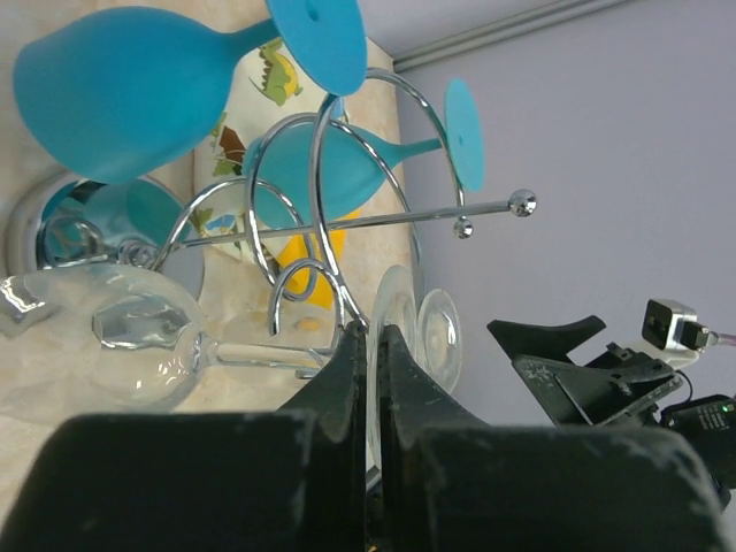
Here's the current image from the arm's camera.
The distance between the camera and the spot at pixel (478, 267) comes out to 871 mm.
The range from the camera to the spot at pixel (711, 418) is 377 mm.
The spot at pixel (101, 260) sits 318 mm from the camera.
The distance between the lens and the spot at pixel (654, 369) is 357 mm.
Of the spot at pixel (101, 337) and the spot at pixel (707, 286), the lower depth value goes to the spot at pixel (101, 337).
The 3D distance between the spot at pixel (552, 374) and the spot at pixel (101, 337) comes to 320 mm.
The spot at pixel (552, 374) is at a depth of 364 mm.
